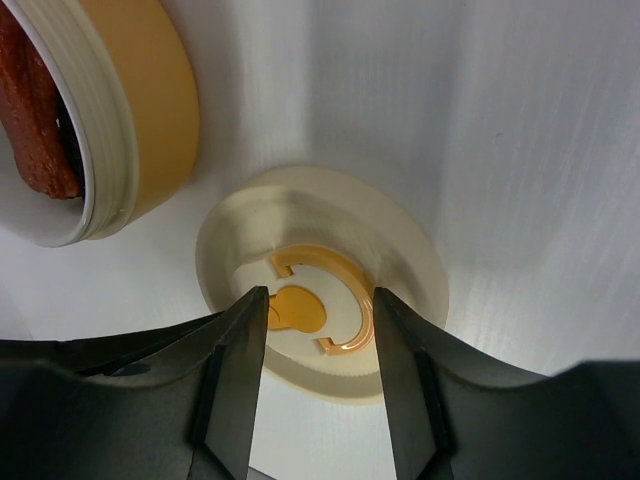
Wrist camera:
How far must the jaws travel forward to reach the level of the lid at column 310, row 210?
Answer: 0.9 in.
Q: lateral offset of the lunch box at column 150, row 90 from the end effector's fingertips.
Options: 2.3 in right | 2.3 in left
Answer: 2.3 in left
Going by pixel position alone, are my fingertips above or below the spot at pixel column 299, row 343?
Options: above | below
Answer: above
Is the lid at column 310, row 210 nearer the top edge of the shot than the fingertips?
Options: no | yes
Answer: yes
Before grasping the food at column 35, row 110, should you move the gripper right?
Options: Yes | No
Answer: No
